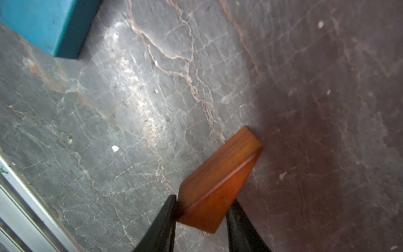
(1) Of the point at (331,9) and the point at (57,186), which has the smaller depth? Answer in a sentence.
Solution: Of the two, the point at (331,9) and the point at (57,186), the one nearest the camera is the point at (331,9).
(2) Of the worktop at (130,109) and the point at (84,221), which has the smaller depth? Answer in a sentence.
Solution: Of the two, the worktop at (130,109) and the point at (84,221), the one nearest the camera is the worktop at (130,109).
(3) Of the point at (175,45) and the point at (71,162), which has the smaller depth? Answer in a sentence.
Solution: Of the two, the point at (175,45) and the point at (71,162), the one nearest the camera is the point at (175,45).
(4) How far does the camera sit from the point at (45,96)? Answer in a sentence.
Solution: The depth of the point at (45,96) is 89 mm.
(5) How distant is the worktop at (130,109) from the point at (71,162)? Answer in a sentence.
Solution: From the point at (71,162) to the worktop at (130,109) it is 60 mm.
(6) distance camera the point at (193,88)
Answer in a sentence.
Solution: The point at (193,88) sits 90 mm from the camera.
